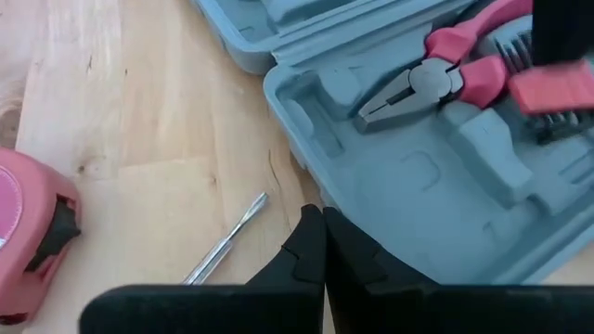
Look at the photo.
Is the distance from the camera to the thin metal shaft at (227, 242) smaller than the distance from the camera to the spot at (291, 22)? Answer yes or no.
Answer:
yes
Which lies at the greater depth: the spot at (154, 228) or the spot at (83, 35)?
Answer:
the spot at (83, 35)
Which of the spot at (405, 97) and the spot at (3, 220) is at the front, depth-wise?
Answer:
the spot at (3, 220)
